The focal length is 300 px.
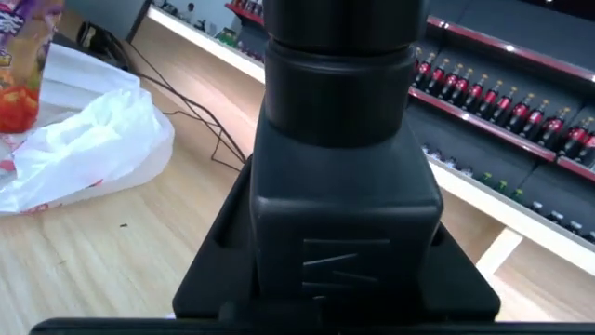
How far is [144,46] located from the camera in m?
0.737

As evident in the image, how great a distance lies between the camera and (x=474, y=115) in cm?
154.6

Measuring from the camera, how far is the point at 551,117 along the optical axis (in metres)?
1.418

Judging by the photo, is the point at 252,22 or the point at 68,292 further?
the point at 252,22

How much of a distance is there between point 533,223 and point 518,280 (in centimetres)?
12.8

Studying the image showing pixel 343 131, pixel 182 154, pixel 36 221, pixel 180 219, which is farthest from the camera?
pixel 182 154

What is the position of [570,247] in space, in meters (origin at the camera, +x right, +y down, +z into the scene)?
(0.253, 0.074, 0.275)

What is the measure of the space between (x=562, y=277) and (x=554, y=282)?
0.010m

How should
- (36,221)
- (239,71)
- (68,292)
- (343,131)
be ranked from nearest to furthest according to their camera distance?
1. (343,131)
2. (68,292)
3. (36,221)
4. (239,71)

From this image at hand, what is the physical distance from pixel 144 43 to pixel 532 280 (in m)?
0.871

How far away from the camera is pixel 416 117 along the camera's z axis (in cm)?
173.7

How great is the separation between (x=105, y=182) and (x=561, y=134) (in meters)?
1.821

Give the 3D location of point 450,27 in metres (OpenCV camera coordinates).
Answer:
(0.818, -0.727, 1.580)

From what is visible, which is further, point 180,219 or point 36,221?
point 180,219

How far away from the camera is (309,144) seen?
61 millimetres

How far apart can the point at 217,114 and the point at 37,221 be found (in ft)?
1.353

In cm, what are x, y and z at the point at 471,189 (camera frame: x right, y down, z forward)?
(18.5, 2.4, 31.4)

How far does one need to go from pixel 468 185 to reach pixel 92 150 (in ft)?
1.177

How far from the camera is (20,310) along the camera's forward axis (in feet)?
0.611

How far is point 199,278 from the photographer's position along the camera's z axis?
0.070 meters

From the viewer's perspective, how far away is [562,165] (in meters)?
1.361

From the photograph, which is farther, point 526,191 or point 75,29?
point 526,191

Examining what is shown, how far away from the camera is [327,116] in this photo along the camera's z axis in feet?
0.195
